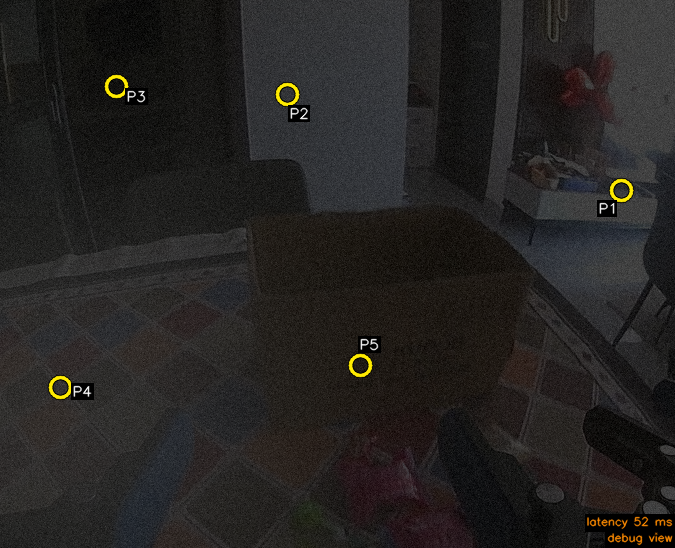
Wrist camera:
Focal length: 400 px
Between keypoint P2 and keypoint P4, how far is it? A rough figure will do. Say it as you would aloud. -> one hundred twenty-two centimetres
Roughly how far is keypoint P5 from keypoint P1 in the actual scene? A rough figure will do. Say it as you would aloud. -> three hundred two centimetres
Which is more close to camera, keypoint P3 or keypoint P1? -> keypoint P1
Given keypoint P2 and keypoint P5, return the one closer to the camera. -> keypoint P5
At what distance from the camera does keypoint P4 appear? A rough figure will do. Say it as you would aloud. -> thirty-eight centimetres
